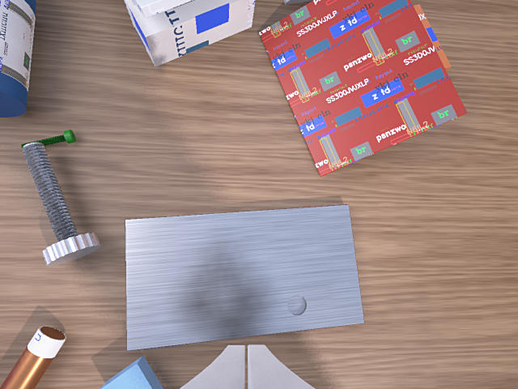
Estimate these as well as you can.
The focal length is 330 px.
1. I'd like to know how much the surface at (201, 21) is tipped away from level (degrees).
90°
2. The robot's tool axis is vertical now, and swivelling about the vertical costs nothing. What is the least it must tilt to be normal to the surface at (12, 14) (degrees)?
61°
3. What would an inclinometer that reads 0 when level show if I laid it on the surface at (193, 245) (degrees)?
0°
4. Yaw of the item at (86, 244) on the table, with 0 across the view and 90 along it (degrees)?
65°
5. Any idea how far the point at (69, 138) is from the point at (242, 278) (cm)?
18.9 cm
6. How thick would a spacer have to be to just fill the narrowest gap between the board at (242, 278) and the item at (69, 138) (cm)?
8.3 cm
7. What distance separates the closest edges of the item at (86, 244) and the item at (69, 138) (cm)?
0.6 cm
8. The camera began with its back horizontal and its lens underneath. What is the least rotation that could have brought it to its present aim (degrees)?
13°
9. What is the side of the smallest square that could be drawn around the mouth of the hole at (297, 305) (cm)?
1.6 cm
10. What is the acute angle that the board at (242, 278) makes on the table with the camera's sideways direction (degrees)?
5°
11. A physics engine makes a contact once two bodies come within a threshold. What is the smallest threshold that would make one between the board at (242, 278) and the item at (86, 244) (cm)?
1.8 cm
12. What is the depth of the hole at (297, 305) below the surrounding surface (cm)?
0.5 cm
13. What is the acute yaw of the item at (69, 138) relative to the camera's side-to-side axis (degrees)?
17°
